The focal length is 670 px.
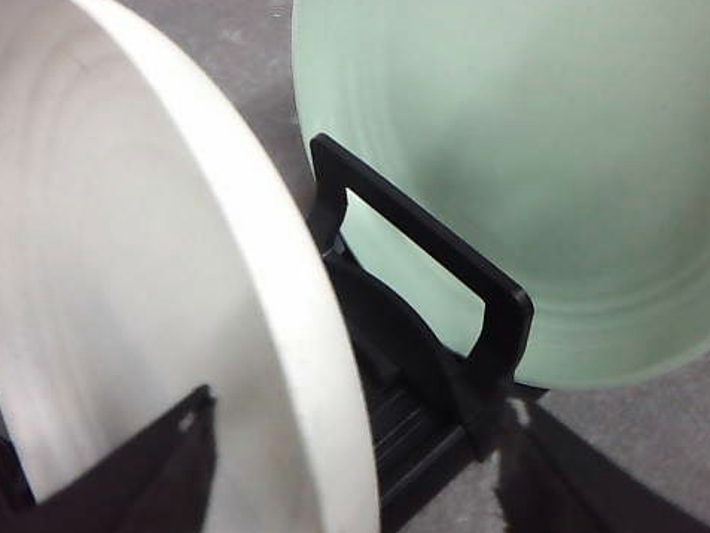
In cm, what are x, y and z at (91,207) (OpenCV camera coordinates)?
(-7.9, -1.8, 20.2)

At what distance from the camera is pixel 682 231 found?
0.208 meters

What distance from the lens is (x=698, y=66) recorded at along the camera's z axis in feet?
0.636

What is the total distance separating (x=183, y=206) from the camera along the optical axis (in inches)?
6.49

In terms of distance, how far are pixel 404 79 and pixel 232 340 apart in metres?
0.162

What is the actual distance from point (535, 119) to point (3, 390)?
0.211m

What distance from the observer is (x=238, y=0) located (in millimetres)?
448

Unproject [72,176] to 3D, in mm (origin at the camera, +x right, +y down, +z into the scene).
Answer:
(-86, -27, 205)

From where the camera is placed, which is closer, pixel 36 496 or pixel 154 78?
pixel 154 78

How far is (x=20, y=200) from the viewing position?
0.740ft

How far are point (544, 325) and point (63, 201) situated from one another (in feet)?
0.545

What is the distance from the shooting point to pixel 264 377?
0.153 meters

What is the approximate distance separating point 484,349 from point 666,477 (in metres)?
0.082

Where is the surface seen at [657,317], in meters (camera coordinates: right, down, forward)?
(0.094, 0.016, 0.212)

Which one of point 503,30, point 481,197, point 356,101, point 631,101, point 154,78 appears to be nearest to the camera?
point 154,78

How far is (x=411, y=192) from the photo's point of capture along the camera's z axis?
0.294 m

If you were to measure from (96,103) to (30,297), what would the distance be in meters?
0.090

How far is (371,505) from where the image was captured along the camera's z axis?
0.369 ft

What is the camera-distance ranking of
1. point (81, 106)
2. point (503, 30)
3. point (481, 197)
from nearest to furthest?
point (81, 106) → point (503, 30) → point (481, 197)

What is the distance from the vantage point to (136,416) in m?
0.205

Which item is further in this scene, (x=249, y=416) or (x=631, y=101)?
(x=631, y=101)

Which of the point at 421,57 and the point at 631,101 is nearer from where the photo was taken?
the point at 631,101

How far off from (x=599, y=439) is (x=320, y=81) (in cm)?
18.4
